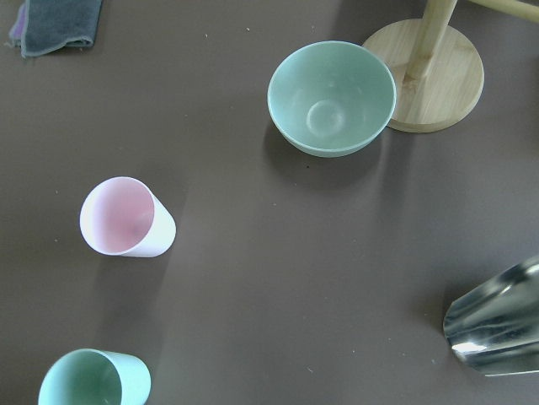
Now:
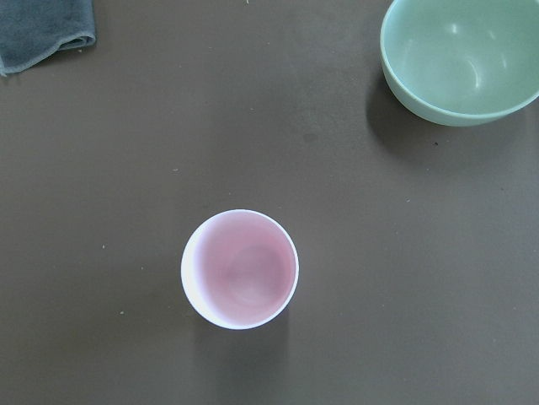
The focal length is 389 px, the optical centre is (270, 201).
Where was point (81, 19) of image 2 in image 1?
[85, 27]
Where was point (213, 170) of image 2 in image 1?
[146, 154]
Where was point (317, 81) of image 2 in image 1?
[238, 104]
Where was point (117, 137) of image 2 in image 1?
[88, 116]
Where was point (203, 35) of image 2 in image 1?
[168, 54]
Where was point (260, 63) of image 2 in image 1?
[202, 83]
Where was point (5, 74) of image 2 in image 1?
[25, 56]
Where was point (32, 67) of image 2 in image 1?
[45, 55]
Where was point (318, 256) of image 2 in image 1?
[199, 230]
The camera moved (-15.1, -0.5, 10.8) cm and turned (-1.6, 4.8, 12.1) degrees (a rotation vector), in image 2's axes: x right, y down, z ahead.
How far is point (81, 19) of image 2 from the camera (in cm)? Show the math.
Match in image 1: (85, 27)
Lens distortion: small
Without the rotation = (85, 27) rotated by (1.6, -4.8, -12.1) degrees = (5, 54)
Shift in x = 5 − 81 = -76 px
Pixels from centre = 5 − 270 = -265 px
Depth = (focal length × move right − pixels from centre × move ahead) ÷ shift = (389 × (-15.1) − (-265) × 10.8) ÷ (-76) = (-5873.9 − (-2862)) ÷ (-76) = -3011.9 ÷ (-76) = 39.6 cm
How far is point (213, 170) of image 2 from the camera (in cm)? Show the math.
Match in image 1: (146, 154)
Lens distortion: small
Without the rotation = (146, 154) rotated by (1.6, -4.8, -12.1) degrees = (100, 173)
Shift in x = 100 − 213 = -113 px
Pixels from centre = 100 − 270 = -170 px
Depth = (focal length × move right − pixels from centre × move ahead) ÷ shift = (389 × (-15.1) − (-170) × 10.8) ÷ (-113) = (-5873.9 − (-1836)) ÷ (-113) = -4037.9 ÷ (-113) = 35.7 cm
